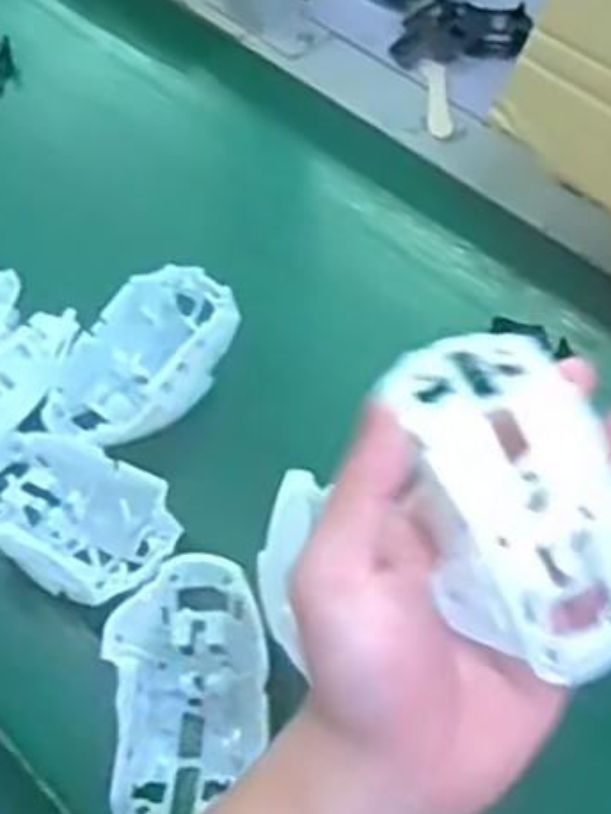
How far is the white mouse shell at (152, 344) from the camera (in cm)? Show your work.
Edges: (200, 267), (57, 433)
Real size ≈ 11.7 cm
Size in the image = √((200 - 57)² + (433 - 267)²) = 219 px
Focal length ≈ 1140 px
Depth = focal length · real size / size in the image = 1140 · 11.7 / 219 = 60.9 cm
